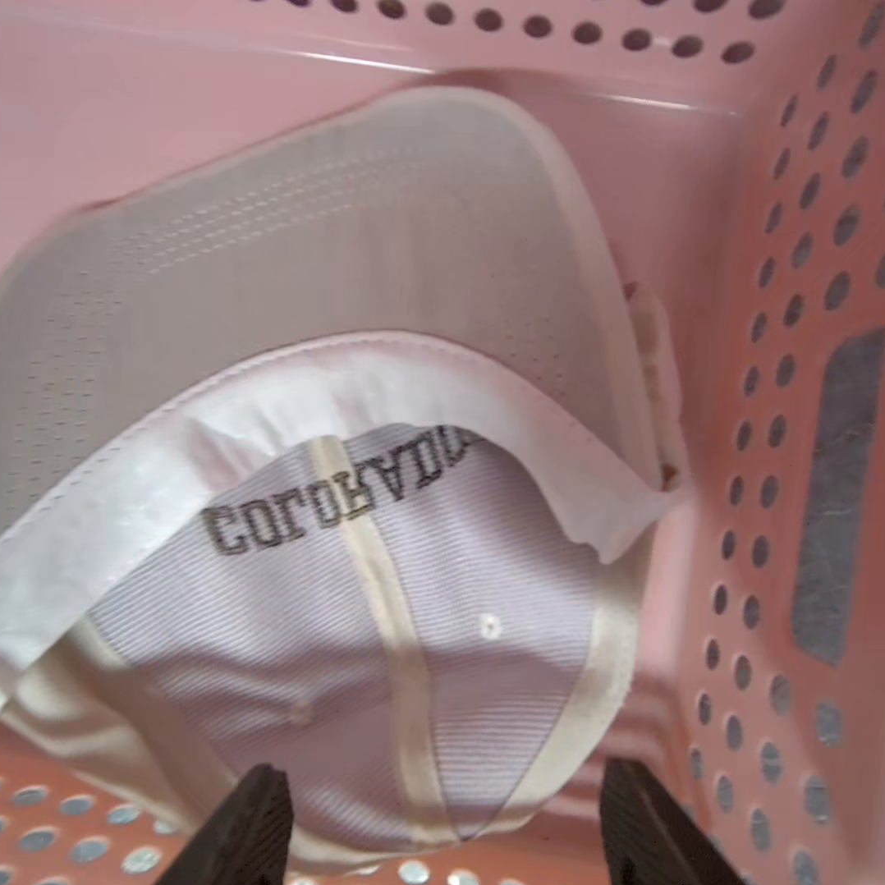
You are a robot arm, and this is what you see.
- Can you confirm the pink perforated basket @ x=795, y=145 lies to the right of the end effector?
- yes
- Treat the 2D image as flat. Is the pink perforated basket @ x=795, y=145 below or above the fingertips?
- above
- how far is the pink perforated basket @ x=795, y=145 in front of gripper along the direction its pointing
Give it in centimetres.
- 11.5 centimetres
